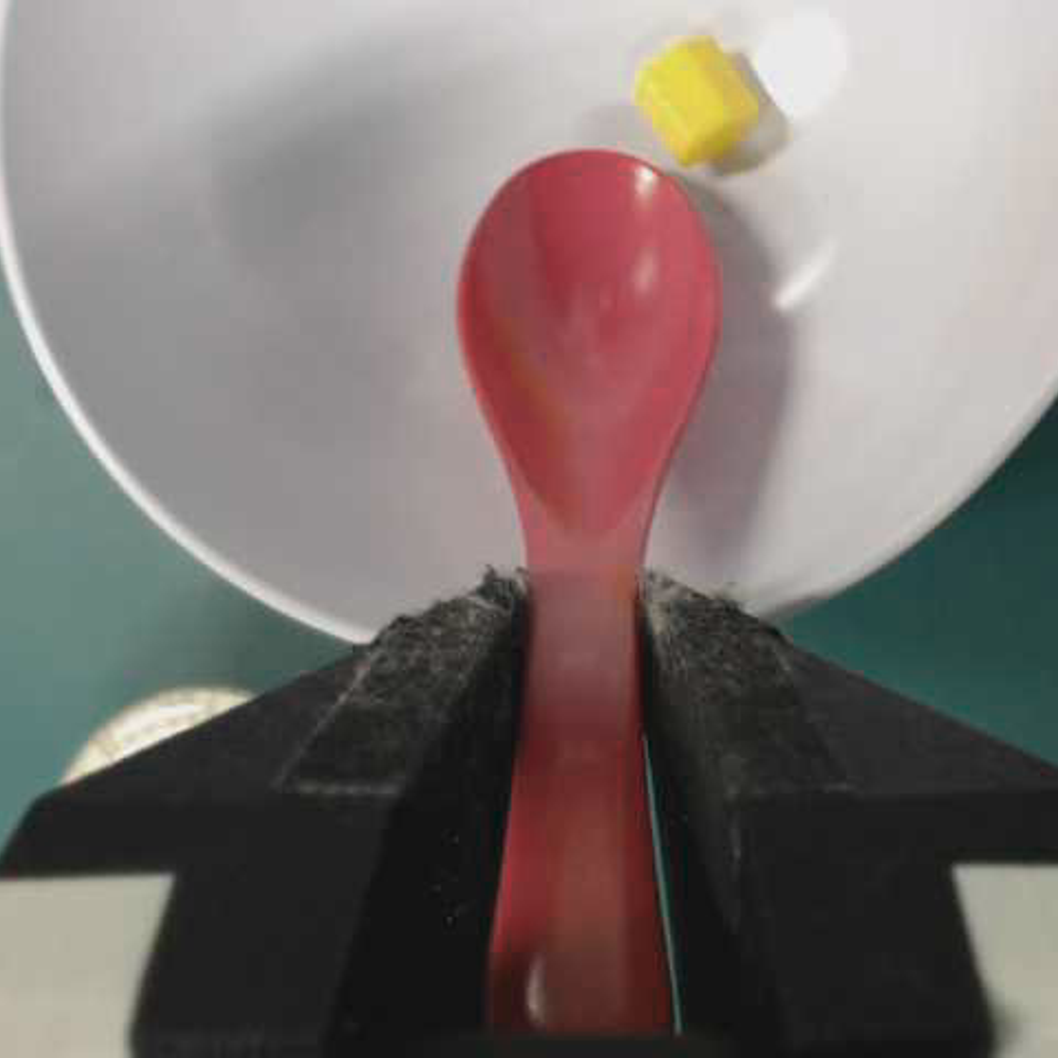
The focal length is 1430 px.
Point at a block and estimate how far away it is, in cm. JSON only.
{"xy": [699, 100], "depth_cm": 20.4}
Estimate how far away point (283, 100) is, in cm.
21.0
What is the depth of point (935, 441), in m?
0.172
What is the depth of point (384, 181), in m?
0.219
